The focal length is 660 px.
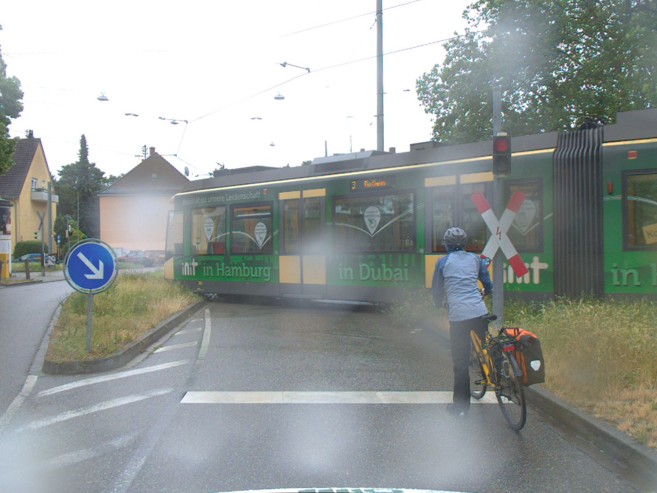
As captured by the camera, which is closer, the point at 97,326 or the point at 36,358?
the point at 36,358

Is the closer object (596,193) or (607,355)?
(607,355)

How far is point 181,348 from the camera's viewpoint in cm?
884

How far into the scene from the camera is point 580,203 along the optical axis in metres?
11.4

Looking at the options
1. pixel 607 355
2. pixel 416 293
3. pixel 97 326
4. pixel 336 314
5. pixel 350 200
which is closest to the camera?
pixel 607 355

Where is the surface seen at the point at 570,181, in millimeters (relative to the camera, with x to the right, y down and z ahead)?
(4150, -1054, 11436)

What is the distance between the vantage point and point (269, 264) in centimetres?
1640

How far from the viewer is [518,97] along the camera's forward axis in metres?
38.5

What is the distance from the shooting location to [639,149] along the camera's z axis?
1090 cm

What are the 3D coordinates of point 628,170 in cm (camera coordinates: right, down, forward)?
(491, -119, 1096)

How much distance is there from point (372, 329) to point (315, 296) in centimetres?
395

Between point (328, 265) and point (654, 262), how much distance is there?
22.3 ft

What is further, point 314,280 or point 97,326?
point 314,280

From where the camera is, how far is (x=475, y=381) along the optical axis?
6.07 m

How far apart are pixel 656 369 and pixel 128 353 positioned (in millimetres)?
6115

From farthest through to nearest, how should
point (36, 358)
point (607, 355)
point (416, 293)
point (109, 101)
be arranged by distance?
point (109, 101) → point (416, 293) → point (36, 358) → point (607, 355)

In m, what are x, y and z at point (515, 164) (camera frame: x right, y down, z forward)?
(3.39, -1.41, 12.08)

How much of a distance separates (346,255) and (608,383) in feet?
28.4

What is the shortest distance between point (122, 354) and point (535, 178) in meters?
7.56

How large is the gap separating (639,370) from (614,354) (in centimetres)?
41

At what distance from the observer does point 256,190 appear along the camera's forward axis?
16.9m

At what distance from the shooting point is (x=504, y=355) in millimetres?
6011

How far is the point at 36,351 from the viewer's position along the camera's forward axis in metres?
8.26
